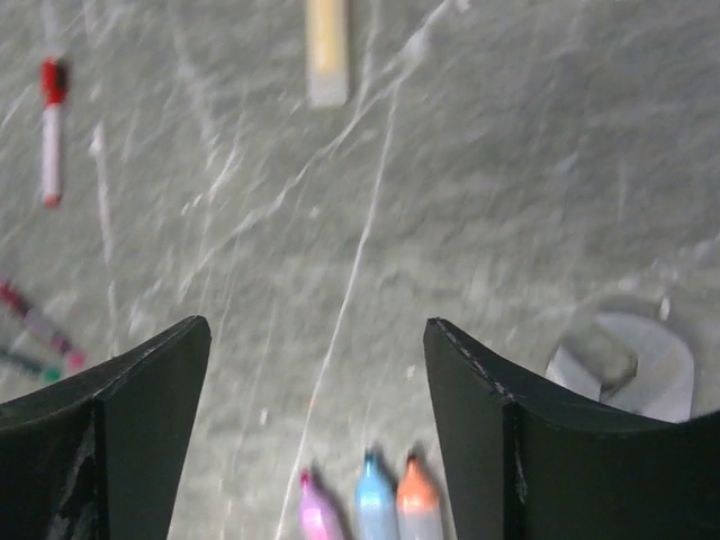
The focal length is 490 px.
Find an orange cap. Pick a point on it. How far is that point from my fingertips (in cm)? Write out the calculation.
Where the fingertips would meet: at (317, 329), depth ~ 14.9 cm
Orange cap: at (417, 500), depth ~ 26.1 cm
Ahead = object depth - fingertip depth = 26.1 - 14.9 = 11.2 cm
Right of the fingertips ~ 5.0 cm
Down from the fingertips ~ 10.6 cm
Distance = sqrt(ahead**2 + right**2 + down**2) = sqrt(11.2**2 + 5.0**2 + 10.6**2) = 16.2 cm
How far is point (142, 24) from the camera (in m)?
0.335
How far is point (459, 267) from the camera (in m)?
0.265
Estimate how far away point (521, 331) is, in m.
0.254
